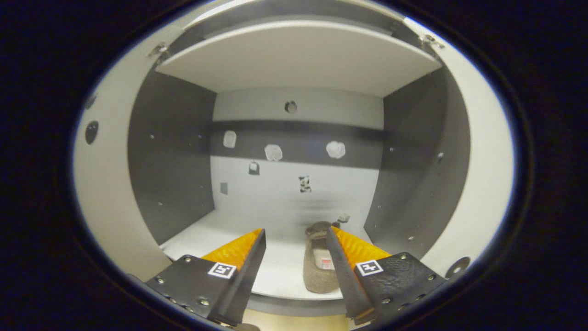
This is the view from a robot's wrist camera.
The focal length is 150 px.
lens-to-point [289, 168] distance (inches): 15
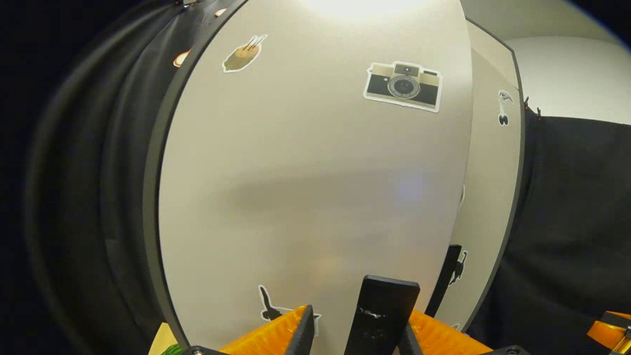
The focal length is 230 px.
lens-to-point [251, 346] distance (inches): 3
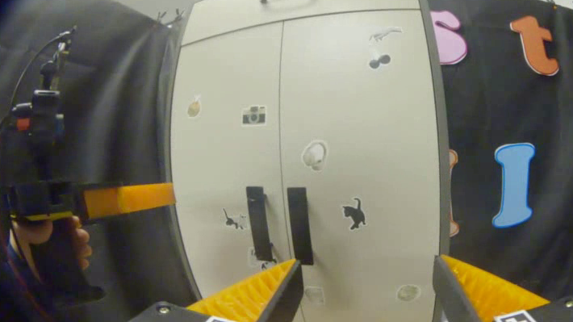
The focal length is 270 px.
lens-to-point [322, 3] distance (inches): 16
